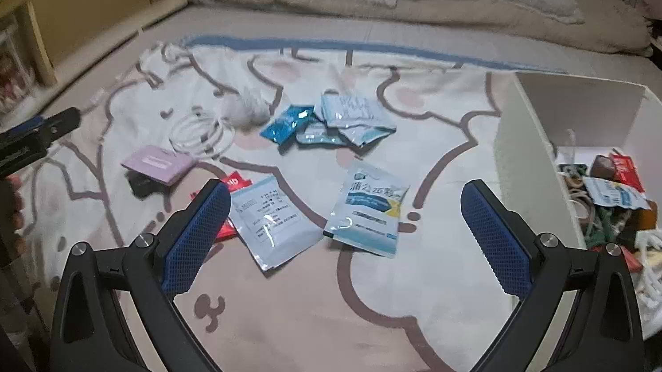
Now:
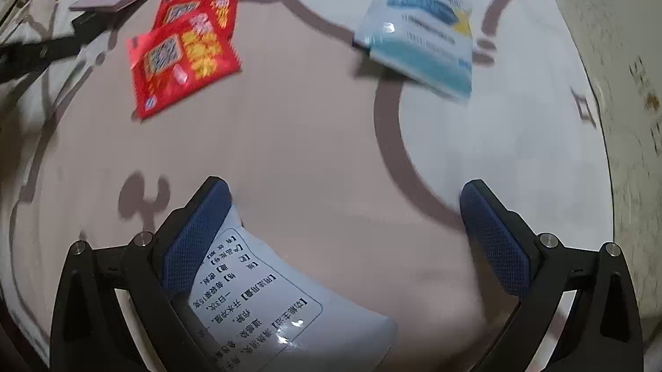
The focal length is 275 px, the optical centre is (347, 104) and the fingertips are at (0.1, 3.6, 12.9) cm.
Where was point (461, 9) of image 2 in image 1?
[394, 196]
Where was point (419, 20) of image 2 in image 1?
[363, 213]
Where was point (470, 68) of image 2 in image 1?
[396, 237]
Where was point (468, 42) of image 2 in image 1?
[396, 220]
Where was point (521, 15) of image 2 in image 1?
[450, 180]
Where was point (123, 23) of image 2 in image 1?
[173, 192]
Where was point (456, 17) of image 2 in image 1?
[389, 205]
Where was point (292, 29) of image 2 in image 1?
[291, 216]
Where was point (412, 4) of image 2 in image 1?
[360, 201]
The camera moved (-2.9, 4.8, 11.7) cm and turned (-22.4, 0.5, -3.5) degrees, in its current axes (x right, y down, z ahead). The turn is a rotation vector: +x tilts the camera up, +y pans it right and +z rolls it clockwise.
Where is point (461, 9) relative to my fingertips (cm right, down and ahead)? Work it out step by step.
Match in image 1: (394, 196)
Lens distortion: too large to triangulate
Depth by eye ≈ 15.1 cm
Right of the camera ≈ 7.0 cm
Down from the camera ≈ -5.9 cm
Offset = (right, down, depth) - fingertips = (7.0, -5.9, 15.1) - (0.1, 3.6, 12.9) = (6.9, -9.5, 2.2) cm
Is that point where the fingertips would close? no
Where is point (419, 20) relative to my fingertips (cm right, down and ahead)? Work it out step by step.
Match in image 1: (363, 213)
Lens distortion: too large to triangulate
Depth by eye ≈ 13.6 cm
Right of the camera ≈ 3.8 cm
Down from the camera ≈ -4.4 cm
Offset = (right, down, depth) - fingertips = (3.8, -4.4, 13.6) - (0.1, 3.6, 12.9) = (3.7, -8.0, 0.7) cm
Is that point where the fingertips would close? no
